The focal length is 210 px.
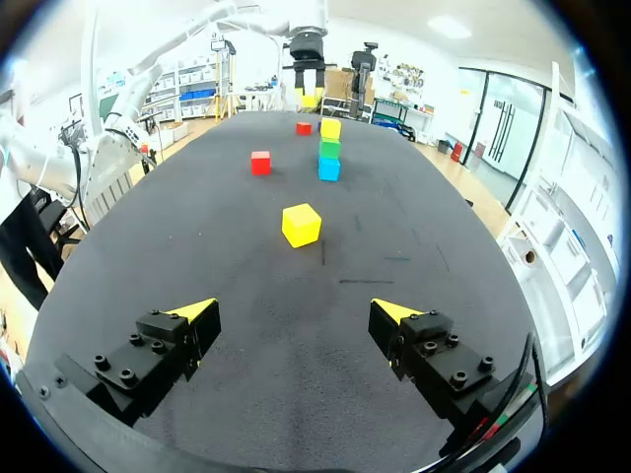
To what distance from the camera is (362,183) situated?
335 millimetres

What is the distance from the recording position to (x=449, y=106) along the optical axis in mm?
3124

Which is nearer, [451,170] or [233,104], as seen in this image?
[451,170]

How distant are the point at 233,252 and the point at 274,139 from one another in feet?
1.197

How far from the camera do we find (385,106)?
338.5 centimetres

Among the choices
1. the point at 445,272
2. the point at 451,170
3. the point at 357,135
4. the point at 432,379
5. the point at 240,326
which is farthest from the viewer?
the point at 451,170

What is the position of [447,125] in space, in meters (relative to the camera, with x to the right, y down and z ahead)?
(3.236, -2.337, 3.401)

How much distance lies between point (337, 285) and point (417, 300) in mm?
82

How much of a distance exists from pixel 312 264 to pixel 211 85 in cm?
515.5

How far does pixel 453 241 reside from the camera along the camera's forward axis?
241mm

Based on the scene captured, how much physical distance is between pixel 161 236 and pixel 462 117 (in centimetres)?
531.2

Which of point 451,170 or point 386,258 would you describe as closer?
point 386,258

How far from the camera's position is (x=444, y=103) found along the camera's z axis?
3.121 m

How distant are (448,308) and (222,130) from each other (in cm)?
65.0

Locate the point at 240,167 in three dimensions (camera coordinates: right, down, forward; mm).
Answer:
(-111, -112, 349)

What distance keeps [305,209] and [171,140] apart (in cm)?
356.3

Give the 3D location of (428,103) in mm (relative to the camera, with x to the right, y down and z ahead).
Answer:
(2677, -2683, 3235)

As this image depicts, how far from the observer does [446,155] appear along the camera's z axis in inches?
132.28

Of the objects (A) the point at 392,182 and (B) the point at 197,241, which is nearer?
(B) the point at 197,241

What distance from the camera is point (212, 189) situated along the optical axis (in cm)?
28.9

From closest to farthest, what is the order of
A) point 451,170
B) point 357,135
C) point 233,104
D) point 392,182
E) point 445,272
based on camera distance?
point 445,272 → point 392,182 → point 357,135 → point 451,170 → point 233,104

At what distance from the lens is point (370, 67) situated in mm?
1796

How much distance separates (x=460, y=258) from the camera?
216mm
